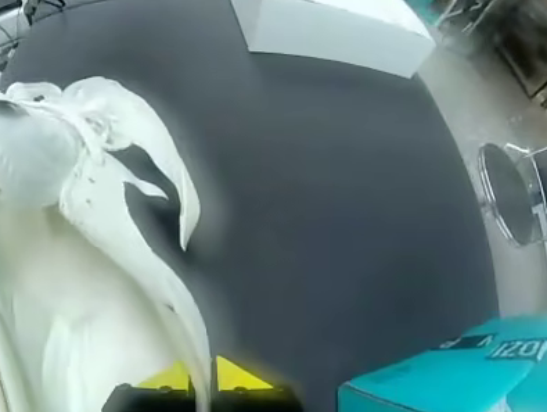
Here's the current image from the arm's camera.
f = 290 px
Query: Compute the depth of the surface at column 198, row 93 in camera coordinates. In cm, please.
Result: 31.7
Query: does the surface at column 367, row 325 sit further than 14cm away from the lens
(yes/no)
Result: Yes
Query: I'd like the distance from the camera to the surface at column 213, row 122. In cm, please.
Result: 30.6
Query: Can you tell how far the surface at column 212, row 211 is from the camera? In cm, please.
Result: 26.9
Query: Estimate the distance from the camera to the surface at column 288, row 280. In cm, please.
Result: 26.4
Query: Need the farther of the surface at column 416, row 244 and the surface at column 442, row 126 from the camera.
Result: surface at column 442, row 126
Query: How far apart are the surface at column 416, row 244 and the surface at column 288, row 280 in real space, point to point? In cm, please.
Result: 17.1
